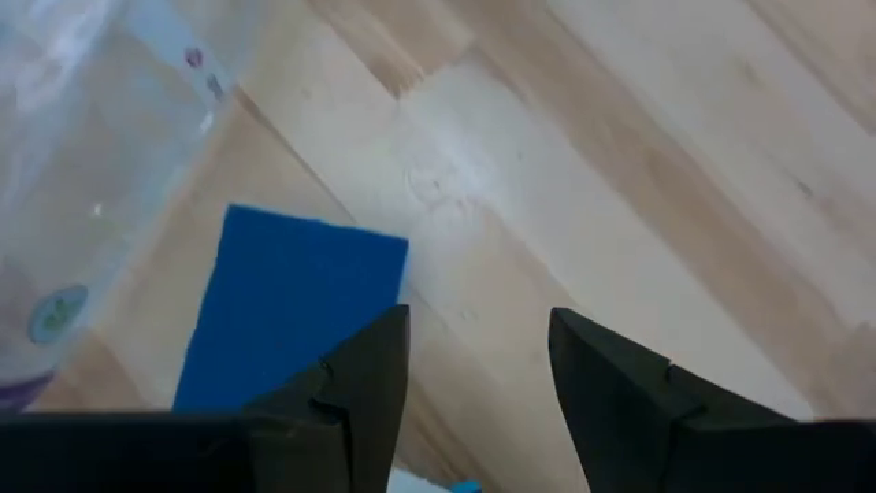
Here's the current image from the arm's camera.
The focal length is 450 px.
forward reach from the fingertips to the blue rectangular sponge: 40 mm.
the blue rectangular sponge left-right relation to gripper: Left.
